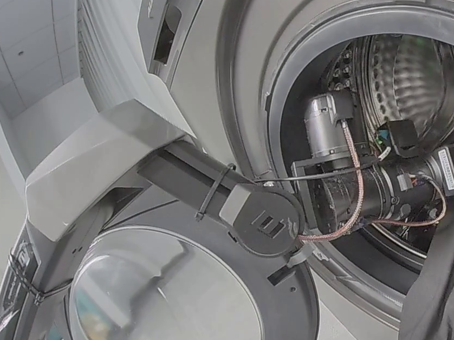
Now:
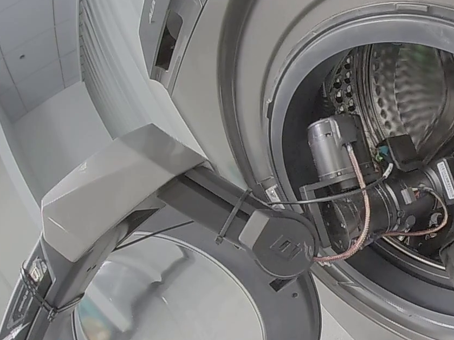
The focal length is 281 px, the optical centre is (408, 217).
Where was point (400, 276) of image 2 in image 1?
[397, 270]
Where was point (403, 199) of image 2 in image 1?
[399, 185]
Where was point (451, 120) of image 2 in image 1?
[450, 115]
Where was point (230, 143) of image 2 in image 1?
[228, 137]
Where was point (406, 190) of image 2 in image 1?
[402, 176]
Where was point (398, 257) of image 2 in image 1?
[395, 251]
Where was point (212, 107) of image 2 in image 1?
[210, 100]
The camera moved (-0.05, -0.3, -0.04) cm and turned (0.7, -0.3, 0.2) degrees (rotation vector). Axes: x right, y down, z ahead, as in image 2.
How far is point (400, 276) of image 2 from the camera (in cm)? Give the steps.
In image 1: (397, 270)
Lens distortion: small
With the camera's turn undone = (397, 270) rotated by (-0.7, 0.3, -0.2) degrees = (399, 274)
Shift in y = 274 - 276 = -2 px, too small to triangulate
Depth by eye: about 37.4 cm
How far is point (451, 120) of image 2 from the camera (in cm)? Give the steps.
In image 1: (450, 115)
Lens distortion: small
With the camera's turn undone = (450, 115) rotated by (-0.7, 0.3, -0.2) degrees = (451, 119)
Shift in y = 119 - 120 = -1 px, too small to triangulate
Depth by eye: about 45.6 cm
